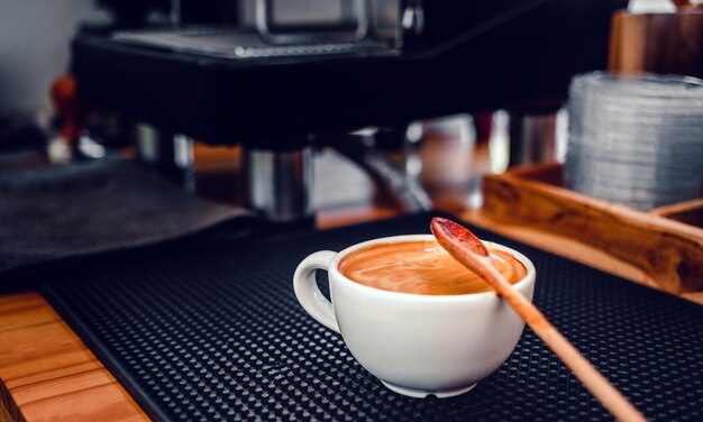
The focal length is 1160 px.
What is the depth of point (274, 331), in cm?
63.8
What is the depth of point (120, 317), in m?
0.668
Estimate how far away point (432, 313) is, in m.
0.504
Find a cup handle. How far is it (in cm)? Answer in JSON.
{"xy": [312, 290], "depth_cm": 57.9}
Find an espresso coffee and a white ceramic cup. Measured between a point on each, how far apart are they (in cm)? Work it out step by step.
Espresso coffee: pixel (421, 268), depth ≈ 55.2 cm
White ceramic cup: pixel (414, 327), depth ≈ 50.9 cm
Offset across the image ≈ 2.4 cm
Depth offset = 55.2 - 50.9 = 4.3 cm
Total distance = √(offset across the image² + depth offset²) = √(2.4² + 4.3²) = 4.9 cm
